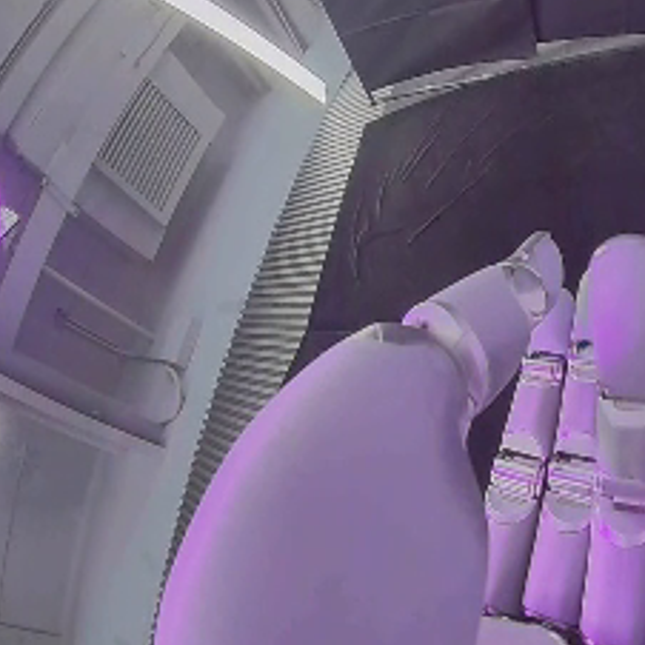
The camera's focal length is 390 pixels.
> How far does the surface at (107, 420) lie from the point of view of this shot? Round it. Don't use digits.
One hundred sixty-seven centimetres.
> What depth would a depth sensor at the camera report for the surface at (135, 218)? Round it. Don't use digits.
One hundred ninety centimetres.
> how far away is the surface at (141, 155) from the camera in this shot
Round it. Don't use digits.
One hundred eighty-three centimetres.
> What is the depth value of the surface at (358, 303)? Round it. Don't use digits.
One hundred seventeen centimetres.
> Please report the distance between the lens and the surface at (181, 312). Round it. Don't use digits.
One hundred ninety-eight centimetres.
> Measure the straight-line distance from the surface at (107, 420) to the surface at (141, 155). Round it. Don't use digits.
Ninety-nine centimetres.
